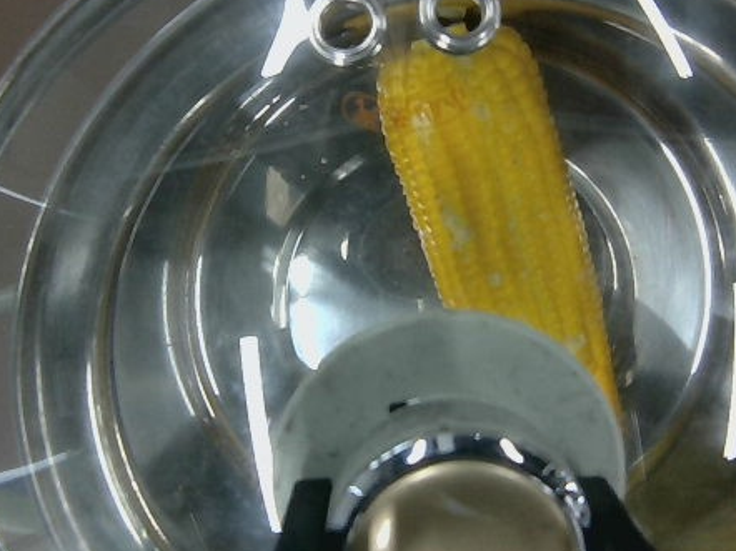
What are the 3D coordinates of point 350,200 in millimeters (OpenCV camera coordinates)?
(-6, -27, 276)

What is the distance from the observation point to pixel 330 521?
0.138m

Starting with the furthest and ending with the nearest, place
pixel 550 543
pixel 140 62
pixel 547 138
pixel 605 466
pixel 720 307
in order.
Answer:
pixel 720 307
pixel 547 138
pixel 140 62
pixel 605 466
pixel 550 543

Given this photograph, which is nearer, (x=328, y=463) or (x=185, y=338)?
(x=328, y=463)

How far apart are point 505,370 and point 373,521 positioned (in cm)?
4.0

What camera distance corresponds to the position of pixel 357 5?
203 mm

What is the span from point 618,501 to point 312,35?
5.49 inches

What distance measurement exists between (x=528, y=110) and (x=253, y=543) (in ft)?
0.543

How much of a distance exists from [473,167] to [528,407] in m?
0.094

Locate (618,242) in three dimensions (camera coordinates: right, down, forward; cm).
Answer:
(8.8, -1.2, 26.6)

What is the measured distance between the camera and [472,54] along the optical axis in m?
0.213

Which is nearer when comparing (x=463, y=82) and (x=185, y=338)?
(x=463, y=82)

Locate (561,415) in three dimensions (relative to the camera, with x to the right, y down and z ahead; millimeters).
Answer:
(38, 27, 151)

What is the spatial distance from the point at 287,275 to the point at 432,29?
112mm

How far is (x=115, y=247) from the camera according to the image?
0.227 metres

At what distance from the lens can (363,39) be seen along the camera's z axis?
0.210 meters

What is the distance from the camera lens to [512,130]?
0.222 m

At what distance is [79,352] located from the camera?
22.2 centimetres

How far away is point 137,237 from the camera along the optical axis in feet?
0.774

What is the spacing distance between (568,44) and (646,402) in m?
0.126

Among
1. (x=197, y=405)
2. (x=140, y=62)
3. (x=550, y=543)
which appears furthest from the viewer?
(x=197, y=405)

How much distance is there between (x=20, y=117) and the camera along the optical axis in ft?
0.641

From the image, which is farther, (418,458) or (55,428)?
(55,428)
